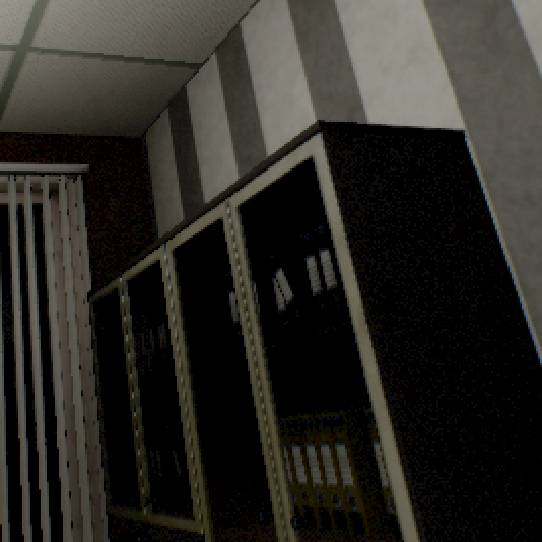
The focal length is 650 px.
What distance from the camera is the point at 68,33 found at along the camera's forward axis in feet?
9.32

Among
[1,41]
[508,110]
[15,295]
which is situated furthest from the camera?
[15,295]

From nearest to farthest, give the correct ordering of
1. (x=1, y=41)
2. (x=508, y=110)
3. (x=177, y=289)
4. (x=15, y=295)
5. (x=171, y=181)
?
(x=508, y=110) → (x=177, y=289) → (x=1, y=41) → (x=15, y=295) → (x=171, y=181)

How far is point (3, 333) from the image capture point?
3.70 metres

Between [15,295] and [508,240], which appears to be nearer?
[508,240]

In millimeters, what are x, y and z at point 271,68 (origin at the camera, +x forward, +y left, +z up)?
(2901, 3, 940)

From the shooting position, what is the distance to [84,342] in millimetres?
3731

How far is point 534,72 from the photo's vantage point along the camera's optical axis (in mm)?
1844

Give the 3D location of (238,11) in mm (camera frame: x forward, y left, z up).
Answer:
(2965, 154, 1253)

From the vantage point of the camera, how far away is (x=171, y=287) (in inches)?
102

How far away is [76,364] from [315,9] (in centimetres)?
224

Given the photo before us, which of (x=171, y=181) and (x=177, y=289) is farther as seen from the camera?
(x=171, y=181)

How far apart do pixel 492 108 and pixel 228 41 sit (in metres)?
1.66

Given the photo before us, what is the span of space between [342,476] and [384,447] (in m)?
0.52

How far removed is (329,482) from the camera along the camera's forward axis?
218cm

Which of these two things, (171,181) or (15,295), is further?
(171,181)

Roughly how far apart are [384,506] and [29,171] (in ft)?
8.65

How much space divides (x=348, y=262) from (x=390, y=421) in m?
0.37

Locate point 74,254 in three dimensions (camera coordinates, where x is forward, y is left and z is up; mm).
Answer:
(3807, 1185, 106)

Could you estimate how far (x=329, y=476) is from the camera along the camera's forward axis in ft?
7.15

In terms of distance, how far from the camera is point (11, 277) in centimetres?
379

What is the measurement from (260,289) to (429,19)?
1093 mm

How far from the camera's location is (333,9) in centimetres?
250
